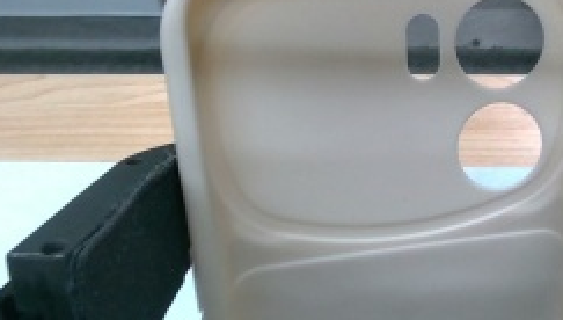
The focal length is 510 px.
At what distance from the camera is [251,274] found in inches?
3.67

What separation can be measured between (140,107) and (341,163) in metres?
0.258

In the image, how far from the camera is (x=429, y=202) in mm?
85

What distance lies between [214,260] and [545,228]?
0.188 ft

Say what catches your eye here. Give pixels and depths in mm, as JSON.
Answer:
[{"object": "cream phone case", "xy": [395, 205], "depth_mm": 86}]

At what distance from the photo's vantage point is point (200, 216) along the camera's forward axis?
0.087 m

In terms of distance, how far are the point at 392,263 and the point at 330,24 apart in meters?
0.044

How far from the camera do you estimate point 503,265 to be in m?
0.086

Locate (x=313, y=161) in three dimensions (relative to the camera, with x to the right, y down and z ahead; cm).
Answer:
(0.6, 0.0, 8.6)

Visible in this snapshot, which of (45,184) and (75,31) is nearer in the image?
(45,184)

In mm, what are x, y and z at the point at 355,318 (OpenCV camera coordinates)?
(14, 30, 96)

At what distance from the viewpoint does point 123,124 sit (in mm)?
314

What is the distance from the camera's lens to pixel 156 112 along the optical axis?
31.8 cm

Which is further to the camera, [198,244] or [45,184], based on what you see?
[45,184]

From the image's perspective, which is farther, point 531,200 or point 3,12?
point 3,12

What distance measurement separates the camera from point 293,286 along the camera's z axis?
3.68 inches

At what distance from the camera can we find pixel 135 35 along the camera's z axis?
1488 millimetres
